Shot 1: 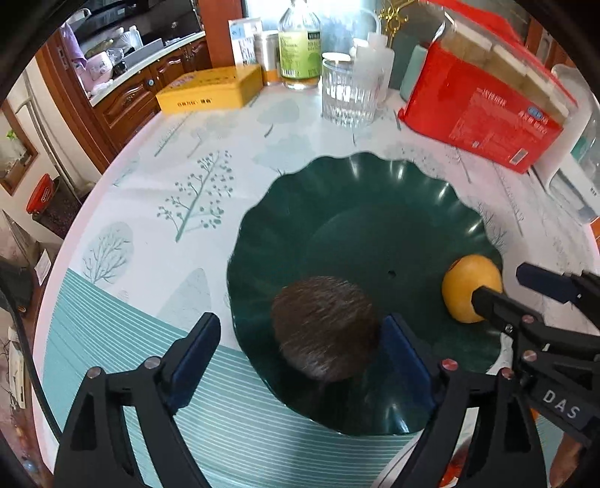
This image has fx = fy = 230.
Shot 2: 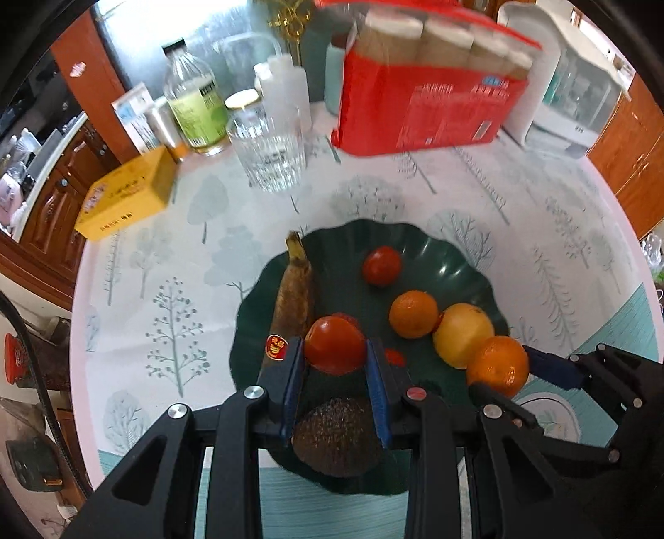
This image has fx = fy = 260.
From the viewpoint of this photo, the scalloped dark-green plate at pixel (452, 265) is 22cm away.
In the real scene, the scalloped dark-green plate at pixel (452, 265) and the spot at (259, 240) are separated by 20cm, point to point.
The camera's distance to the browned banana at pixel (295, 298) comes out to 19cm.
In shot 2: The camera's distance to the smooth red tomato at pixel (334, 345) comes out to 11cm.
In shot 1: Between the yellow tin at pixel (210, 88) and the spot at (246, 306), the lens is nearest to the spot at (246, 306).
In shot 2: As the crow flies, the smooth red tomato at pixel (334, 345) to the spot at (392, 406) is 4cm.
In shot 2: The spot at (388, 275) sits 21cm from the camera.
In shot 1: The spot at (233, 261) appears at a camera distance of 16cm.
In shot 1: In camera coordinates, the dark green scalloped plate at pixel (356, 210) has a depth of 20cm.
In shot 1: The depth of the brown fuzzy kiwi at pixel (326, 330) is 11cm.
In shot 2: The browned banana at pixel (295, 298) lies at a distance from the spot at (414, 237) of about 12cm.
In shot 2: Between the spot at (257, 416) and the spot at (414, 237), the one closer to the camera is the spot at (257, 416).
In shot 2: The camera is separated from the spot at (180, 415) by 6cm.
